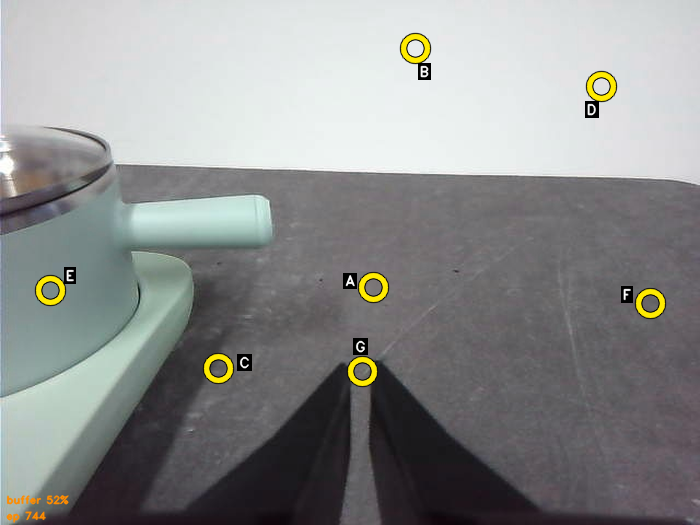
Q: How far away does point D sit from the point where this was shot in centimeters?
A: Approx. 64.5 centimeters
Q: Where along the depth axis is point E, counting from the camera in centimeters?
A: Approx. 23.3 centimeters
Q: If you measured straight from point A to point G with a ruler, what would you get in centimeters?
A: Approx. 11.0 centimeters
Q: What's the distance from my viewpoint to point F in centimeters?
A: Approx. 41.2 centimeters
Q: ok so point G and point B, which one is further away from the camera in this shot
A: Point B
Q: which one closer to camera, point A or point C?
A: Point C
